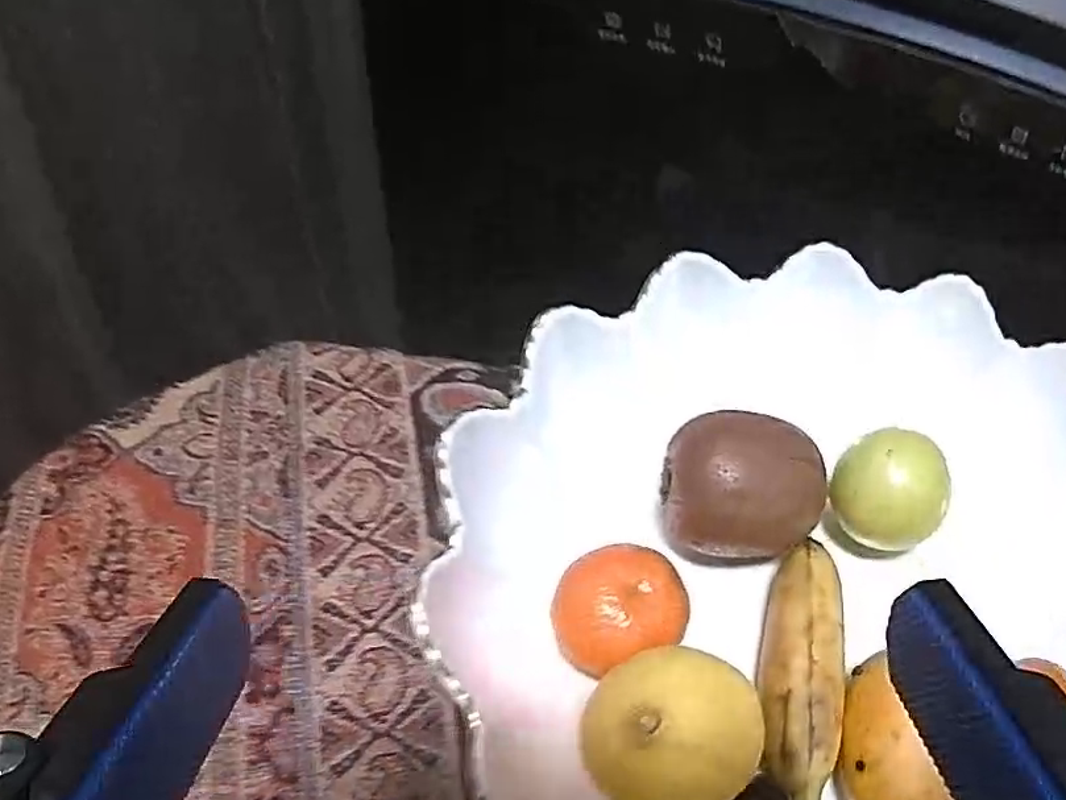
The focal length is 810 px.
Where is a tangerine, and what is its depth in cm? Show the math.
Position in the image: (621, 608)
Endpoints: (555, 634), (678, 577)
Size in pixels = sqrt((678 - 555)^2 + (634 - 577)^2) = 136 px
Physical size: about 4.4 cm
Distance from the camera = focal length * physical size / size in pixels = 810 * 4.4 / 136 = 26.2 cm
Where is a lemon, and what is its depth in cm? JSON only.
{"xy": [673, 733], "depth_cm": 19.8}
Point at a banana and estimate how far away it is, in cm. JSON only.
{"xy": [803, 684], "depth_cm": 23.8}
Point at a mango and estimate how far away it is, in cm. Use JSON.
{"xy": [895, 763], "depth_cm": 21.4}
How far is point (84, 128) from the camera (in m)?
0.36
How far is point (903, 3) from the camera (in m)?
0.33
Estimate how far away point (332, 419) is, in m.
0.35
